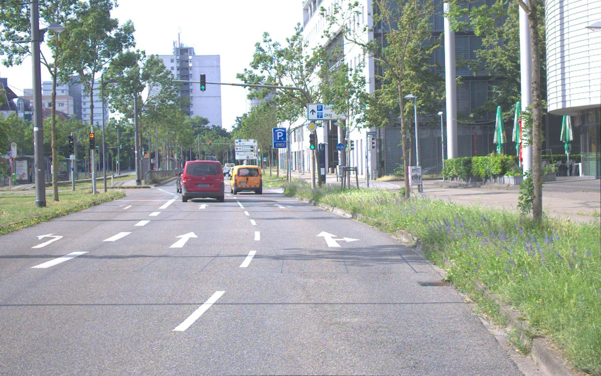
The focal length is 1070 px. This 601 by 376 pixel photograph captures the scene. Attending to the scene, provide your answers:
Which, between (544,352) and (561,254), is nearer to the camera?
(544,352)

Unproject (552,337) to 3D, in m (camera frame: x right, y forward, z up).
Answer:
(1.97, 8.34, -1.18)

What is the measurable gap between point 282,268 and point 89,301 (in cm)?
413

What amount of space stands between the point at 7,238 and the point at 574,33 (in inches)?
1352

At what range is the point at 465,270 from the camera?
13732 mm

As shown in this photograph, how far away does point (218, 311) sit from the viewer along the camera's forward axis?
10673 mm

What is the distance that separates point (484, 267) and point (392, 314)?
2.66m

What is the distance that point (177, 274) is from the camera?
46.7 feet

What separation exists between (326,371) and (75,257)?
32.7 ft

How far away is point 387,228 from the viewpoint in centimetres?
2388

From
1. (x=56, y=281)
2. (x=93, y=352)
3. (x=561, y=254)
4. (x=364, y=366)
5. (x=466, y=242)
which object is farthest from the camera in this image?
(x=466, y=242)

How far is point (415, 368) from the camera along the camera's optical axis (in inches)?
307

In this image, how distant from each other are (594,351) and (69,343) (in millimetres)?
4214

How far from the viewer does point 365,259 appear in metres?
16.5

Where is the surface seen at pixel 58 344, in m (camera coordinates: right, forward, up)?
(-1.95, 8.73, -1.30)

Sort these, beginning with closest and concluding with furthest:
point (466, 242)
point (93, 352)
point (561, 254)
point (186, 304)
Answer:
point (93, 352), point (186, 304), point (561, 254), point (466, 242)

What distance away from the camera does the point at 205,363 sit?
26.2 feet

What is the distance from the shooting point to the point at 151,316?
10.5m

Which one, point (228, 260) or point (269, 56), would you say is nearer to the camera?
point (228, 260)

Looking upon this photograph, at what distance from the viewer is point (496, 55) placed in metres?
77.7

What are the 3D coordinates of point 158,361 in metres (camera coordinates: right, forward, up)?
(-1.05, 8.05, -1.32)

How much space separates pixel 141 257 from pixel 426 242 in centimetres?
578

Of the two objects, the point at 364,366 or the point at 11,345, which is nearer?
the point at 364,366
